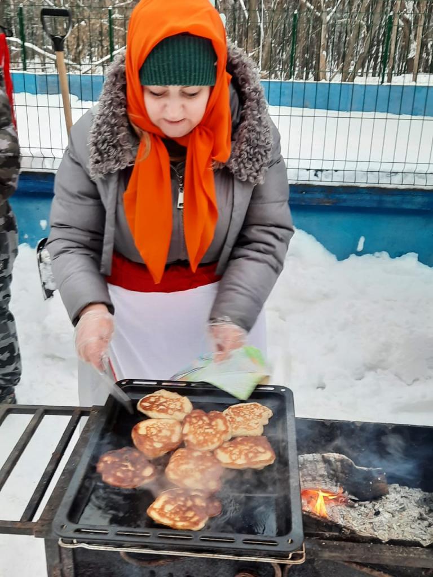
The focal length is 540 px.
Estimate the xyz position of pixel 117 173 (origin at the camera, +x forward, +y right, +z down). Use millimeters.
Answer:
(1830, -333, -386)

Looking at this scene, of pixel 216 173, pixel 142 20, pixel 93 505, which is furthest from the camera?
pixel 216 173

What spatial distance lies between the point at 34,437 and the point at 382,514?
220cm

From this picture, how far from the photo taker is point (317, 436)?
1.87 m

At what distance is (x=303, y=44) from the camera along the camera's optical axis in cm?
533

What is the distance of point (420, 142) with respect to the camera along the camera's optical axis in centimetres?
528

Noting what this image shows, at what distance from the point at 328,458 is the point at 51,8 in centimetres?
333

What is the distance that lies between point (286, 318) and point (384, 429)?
247 cm

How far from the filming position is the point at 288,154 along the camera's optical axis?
517 centimetres

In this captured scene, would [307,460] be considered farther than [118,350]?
No

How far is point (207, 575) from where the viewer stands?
1.35 m

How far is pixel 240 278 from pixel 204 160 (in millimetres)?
435

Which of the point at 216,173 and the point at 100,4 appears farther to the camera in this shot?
the point at 100,4

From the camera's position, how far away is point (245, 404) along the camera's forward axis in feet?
5.43

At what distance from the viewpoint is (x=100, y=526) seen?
4.04 ft

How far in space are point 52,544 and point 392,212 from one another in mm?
4007

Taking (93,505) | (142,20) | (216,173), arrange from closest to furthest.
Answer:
(93,505) < (142,20) < (216,173)

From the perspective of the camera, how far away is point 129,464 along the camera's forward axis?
4.72 feet

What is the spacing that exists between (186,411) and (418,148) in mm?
4362

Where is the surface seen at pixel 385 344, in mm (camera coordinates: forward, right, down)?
(3930, 1225, 406)

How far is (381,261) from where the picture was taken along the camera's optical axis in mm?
4734

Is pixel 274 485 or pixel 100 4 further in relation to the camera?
pixel 100 4

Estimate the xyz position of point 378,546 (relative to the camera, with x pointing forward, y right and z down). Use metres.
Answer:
(1.29, 0.39, 0.61)
